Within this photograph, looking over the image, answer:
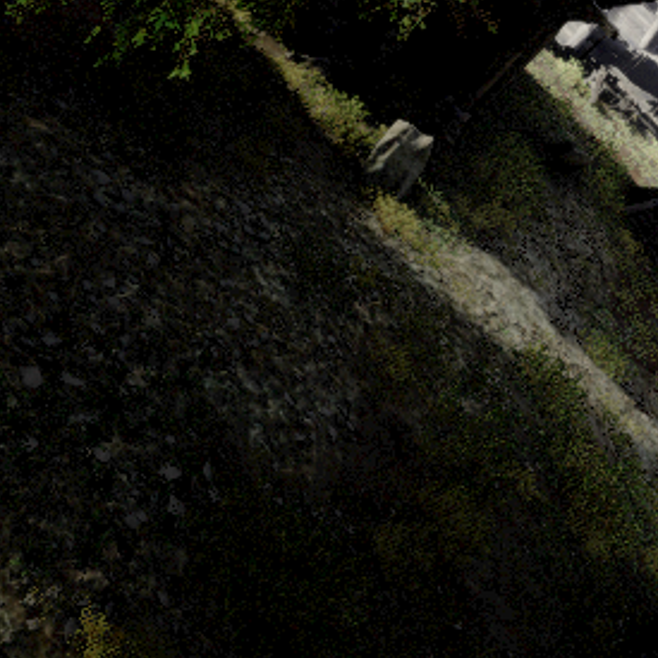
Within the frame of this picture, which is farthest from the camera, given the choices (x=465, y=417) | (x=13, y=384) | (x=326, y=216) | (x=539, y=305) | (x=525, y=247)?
(x=525, y=247)

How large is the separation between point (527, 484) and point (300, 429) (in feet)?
13.4

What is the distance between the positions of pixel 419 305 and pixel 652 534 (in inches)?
222

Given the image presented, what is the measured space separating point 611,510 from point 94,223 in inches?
360

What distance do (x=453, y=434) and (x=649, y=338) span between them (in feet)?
34.3

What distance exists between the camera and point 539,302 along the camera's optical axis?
1608cm

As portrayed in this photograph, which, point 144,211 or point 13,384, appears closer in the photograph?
point 13,384

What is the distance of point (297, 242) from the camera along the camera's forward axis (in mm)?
11573

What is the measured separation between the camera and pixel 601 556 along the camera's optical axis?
461 inches

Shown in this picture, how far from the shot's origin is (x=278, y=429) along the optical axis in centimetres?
912

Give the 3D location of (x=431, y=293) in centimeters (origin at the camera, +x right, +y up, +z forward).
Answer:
(182, 70, 1322)

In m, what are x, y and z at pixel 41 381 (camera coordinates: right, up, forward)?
(-2.61, -0.40, 7.47)

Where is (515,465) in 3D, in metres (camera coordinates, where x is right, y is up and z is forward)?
(2.77, -1.88, 11.60)

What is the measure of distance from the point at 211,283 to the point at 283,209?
256cm

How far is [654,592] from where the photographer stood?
12455 millimetres

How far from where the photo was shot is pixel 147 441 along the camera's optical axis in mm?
7874

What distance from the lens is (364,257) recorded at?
1257 cm

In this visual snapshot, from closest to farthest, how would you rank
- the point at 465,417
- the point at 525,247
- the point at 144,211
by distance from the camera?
the point at 144,211
the point at 465,417
the point at 525,247

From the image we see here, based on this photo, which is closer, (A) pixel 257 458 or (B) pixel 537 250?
(A) pixel 257 458

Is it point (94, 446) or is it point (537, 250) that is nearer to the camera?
point (94, 446)

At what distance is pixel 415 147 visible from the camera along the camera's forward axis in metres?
14.4

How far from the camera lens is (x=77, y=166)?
9560mm

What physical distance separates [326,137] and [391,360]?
5.28 meters
